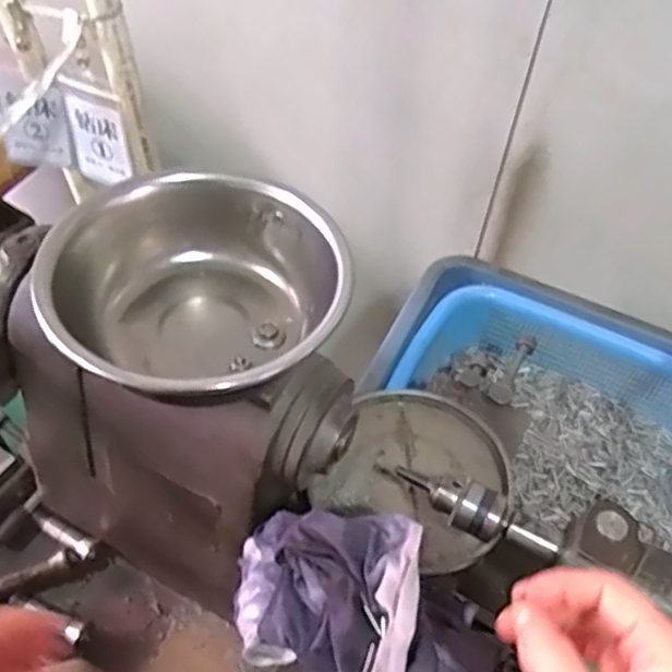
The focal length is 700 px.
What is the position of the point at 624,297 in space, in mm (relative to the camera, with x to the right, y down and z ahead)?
(338, -45, 821)

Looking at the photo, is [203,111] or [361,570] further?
[203,111]

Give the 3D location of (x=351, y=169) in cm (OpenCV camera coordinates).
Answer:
(2.0, -21.3, 89.5)

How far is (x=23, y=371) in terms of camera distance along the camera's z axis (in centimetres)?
52.3

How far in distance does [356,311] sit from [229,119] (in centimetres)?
30.9

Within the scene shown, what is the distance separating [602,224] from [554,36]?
21.2 centimetres

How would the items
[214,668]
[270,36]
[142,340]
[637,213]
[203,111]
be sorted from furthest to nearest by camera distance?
[203,111]
[270,36]
[637,213]
[214,668]
[142,340]

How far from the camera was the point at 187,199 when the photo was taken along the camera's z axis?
46.9 centimetres

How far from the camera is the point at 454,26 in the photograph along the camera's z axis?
28.04 inches

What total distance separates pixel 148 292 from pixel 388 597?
251 mm

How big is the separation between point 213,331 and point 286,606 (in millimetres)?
182

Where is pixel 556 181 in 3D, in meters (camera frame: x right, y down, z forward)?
(0.241, -0.169, 0.765)

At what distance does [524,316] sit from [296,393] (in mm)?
355

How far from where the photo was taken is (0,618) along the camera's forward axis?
308 mm

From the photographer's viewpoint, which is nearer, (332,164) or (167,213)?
(167,213)

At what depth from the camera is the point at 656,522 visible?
65.2 cm

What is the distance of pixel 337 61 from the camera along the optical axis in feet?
2.673

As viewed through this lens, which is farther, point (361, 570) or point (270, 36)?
point (270, 36)

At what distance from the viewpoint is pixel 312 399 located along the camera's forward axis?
44.6 centimetres

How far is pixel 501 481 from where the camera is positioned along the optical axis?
53.0 centimetres

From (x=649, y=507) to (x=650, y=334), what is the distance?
167mm

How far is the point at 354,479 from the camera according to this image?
521 mm

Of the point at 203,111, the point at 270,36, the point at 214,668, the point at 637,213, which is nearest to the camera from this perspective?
the point at 214,668
